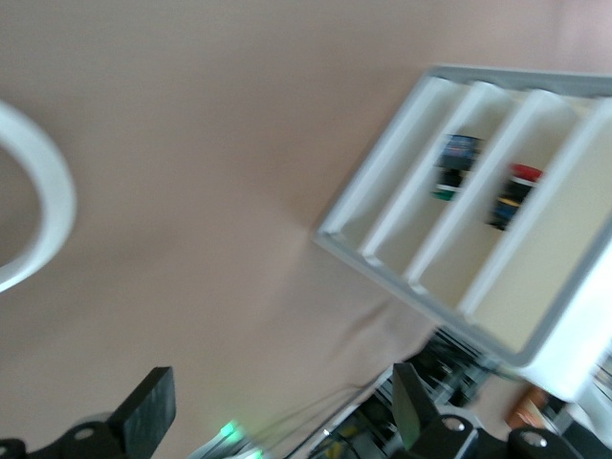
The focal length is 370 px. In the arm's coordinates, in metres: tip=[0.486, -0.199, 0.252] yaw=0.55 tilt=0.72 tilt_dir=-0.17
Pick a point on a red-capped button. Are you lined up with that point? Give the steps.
Red-capped button: at (513, 187)
Spot straight below the gripper: (145, 185)
Gap right in the image ~ 0.369 m
Gap up in the image ~ -0.042 m
Image right, in the arm's axes = (cos(yaw), sin(yaw)) = (cos(0.55), sin(0.55)) = (0.853, 0.523)
Image up, in the arm's axes = (-sin(yaw), cos(yaw)) = (-0.523, 0.853)
Move = gap right * image right + gap up * image up = 0.369 * (0.853, 0.523) + (-0.042) * (-0.523, 0.853) = (0.337, 0.157) m
Goal = tip + move = (0.486, -0.199) + (0.337, 0.157) = (0.823, -0.042) m
Distance to move = sqrt(0.337**2 + 0.157**2) = 0.372 m
Lined up (within 0.02 m)? 0.372 >= 0.02, so no
